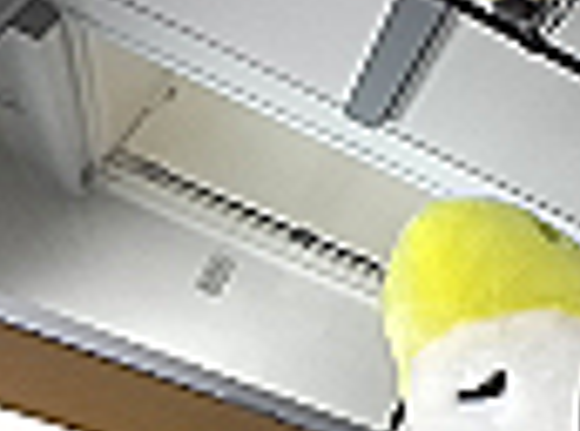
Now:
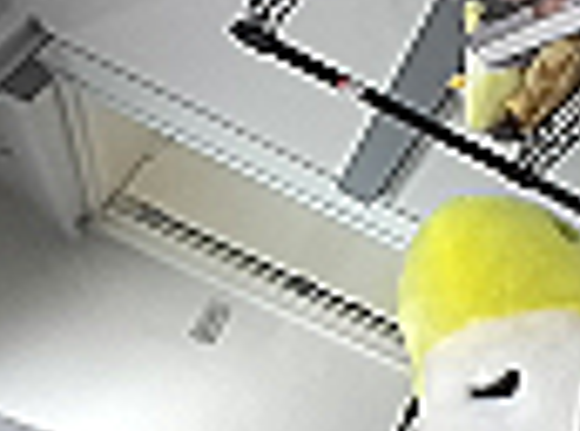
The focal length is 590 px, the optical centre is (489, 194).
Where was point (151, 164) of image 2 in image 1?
[151, 118]
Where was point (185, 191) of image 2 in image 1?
[184, 143]
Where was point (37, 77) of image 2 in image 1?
[44, 16]
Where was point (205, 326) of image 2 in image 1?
[211, 275]
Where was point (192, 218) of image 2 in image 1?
[189, 171]
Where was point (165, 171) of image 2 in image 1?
[165, 123]
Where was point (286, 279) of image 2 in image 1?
[287, 232]
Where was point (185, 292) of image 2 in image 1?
[188, 245]
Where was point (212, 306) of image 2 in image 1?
[216, 257]
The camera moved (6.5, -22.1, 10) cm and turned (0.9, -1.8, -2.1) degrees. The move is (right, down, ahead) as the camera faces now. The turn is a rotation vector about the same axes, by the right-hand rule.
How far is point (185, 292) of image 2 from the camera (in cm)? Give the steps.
Same point in image 1: (188, 245)
Lens distortion: small
With the camera's turn undone = (188, 245) rotated by (-0.9, 1.8, 2.1) degrees = (209, 243)
Parallax in y = 243 - 292 = -49 px
Pixels from centre = 243 - 194 = 49 px
Depth = (focal length * move down - pixels from centre * move ahead) / parallax = (590 * (-22.1) - 49 * 10) / (-49) = (-13039 - 490) / (-49) = -13529 / (-49) = 276.1 cm
